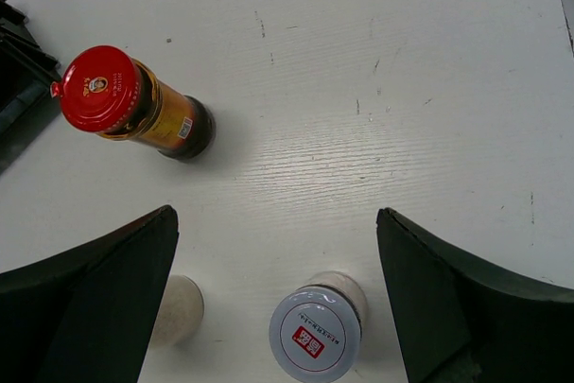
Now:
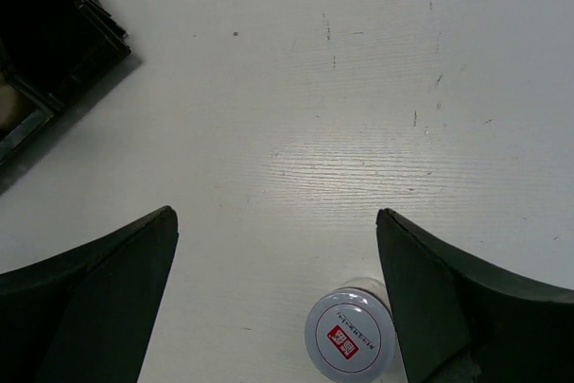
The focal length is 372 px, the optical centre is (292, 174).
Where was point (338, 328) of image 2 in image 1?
[301, 329]
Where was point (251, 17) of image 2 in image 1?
[182, 22]
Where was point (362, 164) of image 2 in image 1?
[312, 158]
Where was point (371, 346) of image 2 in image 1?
[336, 341]
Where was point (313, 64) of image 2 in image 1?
[251, 64]
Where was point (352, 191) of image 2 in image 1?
[305, 187]
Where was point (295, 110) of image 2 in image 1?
[239, 112]
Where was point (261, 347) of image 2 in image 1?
[235, 357]
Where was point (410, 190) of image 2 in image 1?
[362, 178]
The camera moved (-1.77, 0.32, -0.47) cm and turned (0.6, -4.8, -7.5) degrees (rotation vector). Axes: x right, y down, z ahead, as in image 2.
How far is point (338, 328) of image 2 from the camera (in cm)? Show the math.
Same point in image 1: (301, 329)
Lens distortion: small
Without the rotation = (301, 329) rotated by (-0.6, 4.8, 7.5) degrees = (312, 336)
Parallax in x = 312 − 338 = -26 px
Pixels from centre = 312 − 292 = 20 px
Depth = (focal length × move right − pixels from centre × move ahead) / parallax = (372 × (-1.77) − 20 × (-0.47)) / (-26) = (-658.44 − (-9.4)) / (-26) = -649.04 / (-26) = 25.0 cm
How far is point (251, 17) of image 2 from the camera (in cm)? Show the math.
Same point in image 1: (182, 22)
Lens distortion: small
Without the rotation = (182, 22) rotated by (-0.6, 4.8, 7.5) degrees = (235, 19)
Parallax in x = 235 − 251 = -16 px
Pixels from centre = 235 − 292 = -57 px
Depth = (focal length × move right − pixels from centre × move ahead) / parallax = (372 × (-1.77) − (-57) × (-0.47)) / (-16) = (-658.44 − 26.79) / (-16) = -685.23 / (-16) = 42.8 cm
